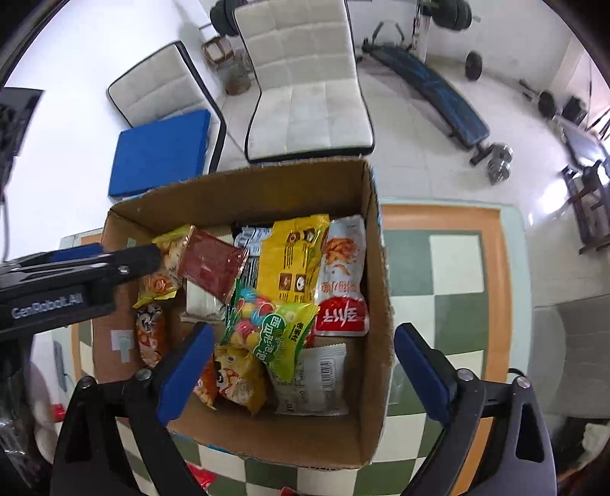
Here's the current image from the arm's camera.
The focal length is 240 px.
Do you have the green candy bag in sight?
Yes.
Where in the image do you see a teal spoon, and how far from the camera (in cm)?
I can't find the teal spoon in this picture.
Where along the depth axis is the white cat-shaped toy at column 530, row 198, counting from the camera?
I can't find the white cat-shaped toy in this picture.
